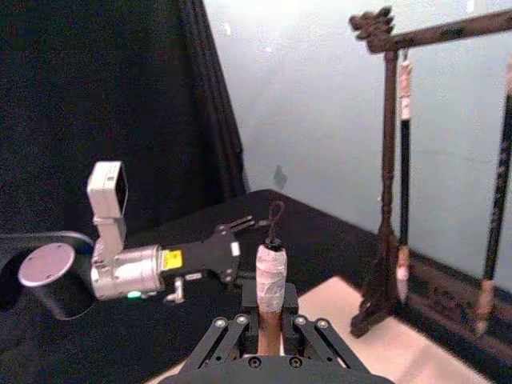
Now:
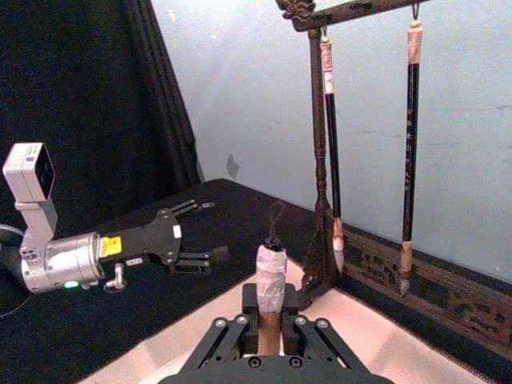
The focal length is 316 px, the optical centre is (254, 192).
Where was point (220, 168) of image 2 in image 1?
[267, 178]
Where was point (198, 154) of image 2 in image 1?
[245, 164]
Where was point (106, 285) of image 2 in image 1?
[167, 298]
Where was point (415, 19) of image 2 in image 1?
out of view
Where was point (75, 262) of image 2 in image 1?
[139, 274]
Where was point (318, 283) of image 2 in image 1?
[375, 311]
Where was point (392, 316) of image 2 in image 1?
[459, 353]
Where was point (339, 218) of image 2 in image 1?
[406, 246]
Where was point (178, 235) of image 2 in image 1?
[236, 253]
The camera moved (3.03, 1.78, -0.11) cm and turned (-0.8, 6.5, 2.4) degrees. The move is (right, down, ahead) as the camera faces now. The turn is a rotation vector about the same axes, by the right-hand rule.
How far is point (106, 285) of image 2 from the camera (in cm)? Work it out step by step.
In image 1: (167, 298)
Lens distortion: small
Corrected for the turn = (167, 298) rotated by (0.8, -6.5, -2.4) degrees = (132, 301)
Parallax in x = 132 − 106 = 26 px
Pixels from centre = 132 − 254 = -122 px
Depth = (focal length × move right − pixels from centre × move ahead) ÷ parallax = (316 × 3.03 − (-122) × (-0.11)) ÷ 26 = (957.48 − 13.42) ÷ 26 = 944.06 ÷ 26 = 36.3 cm
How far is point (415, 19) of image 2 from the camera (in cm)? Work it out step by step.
In image 1: out of view, so can't triangulate
Estimated depth ≈ 22.2 cm
